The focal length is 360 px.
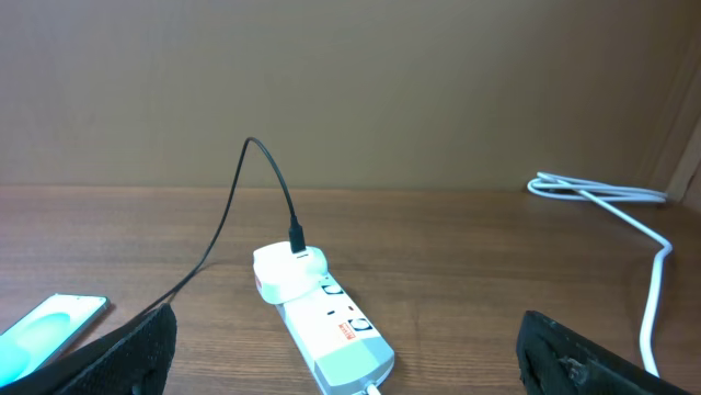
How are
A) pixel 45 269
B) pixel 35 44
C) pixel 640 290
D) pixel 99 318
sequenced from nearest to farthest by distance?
pixel 99 318 → pixel 640 290 → pixel 45 269 → pixel 35 44

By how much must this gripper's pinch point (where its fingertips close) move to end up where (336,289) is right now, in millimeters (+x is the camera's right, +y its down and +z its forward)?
(-10, 59, 265)

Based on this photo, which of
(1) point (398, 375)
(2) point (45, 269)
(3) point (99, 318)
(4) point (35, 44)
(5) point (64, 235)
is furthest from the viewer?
(4) point (35, 44)

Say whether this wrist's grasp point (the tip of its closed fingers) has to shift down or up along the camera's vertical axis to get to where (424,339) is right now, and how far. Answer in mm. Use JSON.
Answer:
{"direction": "down", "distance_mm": 98}

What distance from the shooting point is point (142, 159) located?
635 mm

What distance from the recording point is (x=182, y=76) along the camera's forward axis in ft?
1.87

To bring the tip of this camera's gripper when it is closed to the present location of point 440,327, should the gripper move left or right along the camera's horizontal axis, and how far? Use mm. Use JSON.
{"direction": "right", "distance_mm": 91}

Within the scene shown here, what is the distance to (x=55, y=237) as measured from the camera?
494 mm

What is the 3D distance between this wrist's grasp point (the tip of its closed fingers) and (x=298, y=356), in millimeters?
247

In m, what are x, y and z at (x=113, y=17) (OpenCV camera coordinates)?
(-0.354, -0.272, 0.534)

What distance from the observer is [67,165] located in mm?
644

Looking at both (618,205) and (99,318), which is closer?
(99,318)

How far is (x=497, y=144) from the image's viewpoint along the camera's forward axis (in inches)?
23.88

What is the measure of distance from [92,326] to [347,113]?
0.44 m

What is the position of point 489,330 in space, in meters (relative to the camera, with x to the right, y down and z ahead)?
(0.136, 0.128, 0.338)

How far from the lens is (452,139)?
23.85 inches

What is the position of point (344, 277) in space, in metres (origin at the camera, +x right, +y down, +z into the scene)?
(-0.003, 0.093, 0.413)

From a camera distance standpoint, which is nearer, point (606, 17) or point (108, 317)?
point (108, 317)

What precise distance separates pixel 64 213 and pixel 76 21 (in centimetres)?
29.7

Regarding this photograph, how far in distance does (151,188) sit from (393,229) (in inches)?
17.70

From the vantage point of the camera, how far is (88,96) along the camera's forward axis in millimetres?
588

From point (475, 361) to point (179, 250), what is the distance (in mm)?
375

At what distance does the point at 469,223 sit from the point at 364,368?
31.6cm

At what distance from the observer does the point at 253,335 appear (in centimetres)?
33.5

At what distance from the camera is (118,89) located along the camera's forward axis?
58.2 centimetres

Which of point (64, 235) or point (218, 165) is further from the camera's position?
point (218, 165)

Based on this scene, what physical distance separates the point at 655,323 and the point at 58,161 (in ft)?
2.95
